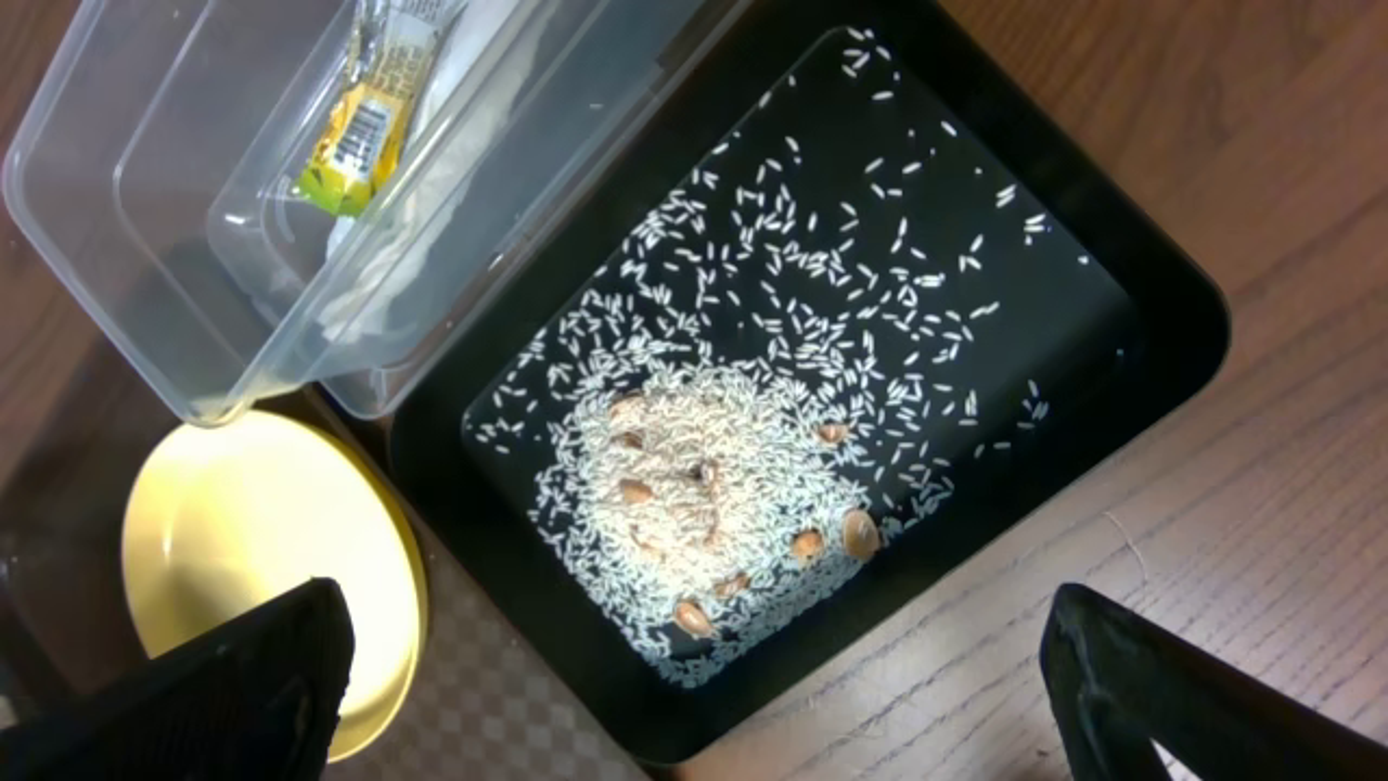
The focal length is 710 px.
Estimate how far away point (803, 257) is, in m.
0.276
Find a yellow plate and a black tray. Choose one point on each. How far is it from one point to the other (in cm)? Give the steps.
Yellow plate: at (263, 510), depth ≈ 36.5 cm
Black tray: at (1124, 346), depth ≈ 25.0 cm
Gap across the image ≈ 38.6 cm
Depth gap = 36.5 - 25.0 = 11.5 cm
Distance = √(gap across the image² + depth gap²) = √(38.6² + 11.5²) = 40.3 cm
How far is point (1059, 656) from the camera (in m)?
0.090
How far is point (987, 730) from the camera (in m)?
0.282
